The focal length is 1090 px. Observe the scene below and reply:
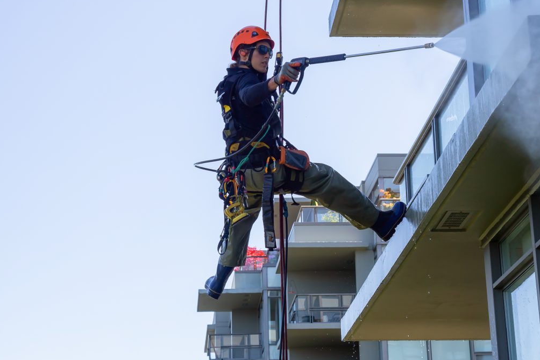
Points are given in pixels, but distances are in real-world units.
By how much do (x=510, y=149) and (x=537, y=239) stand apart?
0.82 meters

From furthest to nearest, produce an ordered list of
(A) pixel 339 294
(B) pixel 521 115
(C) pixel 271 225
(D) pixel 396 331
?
(A) pixel 339 294 → (D) pixel 396 331 → (C) pixel 271 225 → (B) pixel 521 115

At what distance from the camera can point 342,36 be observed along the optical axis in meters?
14.8

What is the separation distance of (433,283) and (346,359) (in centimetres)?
2201

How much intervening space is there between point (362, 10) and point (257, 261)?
977 inches

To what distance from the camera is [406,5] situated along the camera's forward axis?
13691 millimetres

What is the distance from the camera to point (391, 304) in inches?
449

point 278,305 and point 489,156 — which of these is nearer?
point 489,156

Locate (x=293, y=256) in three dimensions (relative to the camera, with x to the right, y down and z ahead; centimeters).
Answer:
(69, 225, 3219)

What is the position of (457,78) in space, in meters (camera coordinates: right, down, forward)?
(1.57, -0.84, 9.05)

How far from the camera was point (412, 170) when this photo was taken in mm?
10681

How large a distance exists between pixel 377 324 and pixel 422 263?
7.93 feet

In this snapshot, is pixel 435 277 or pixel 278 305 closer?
pixel 435 277

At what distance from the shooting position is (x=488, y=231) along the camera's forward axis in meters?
9.04

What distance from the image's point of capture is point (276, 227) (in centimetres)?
3618

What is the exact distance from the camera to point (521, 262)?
8218 mm

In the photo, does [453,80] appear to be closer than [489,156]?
No

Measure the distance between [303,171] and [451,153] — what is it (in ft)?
5.40

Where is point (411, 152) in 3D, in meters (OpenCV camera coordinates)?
(1.38, -0.27, 10.62)

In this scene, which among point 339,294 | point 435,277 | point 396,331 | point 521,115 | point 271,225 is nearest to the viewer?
point 521,115

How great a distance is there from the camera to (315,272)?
33655mm

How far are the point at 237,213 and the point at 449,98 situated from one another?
82.2 inches

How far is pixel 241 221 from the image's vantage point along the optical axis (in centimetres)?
947
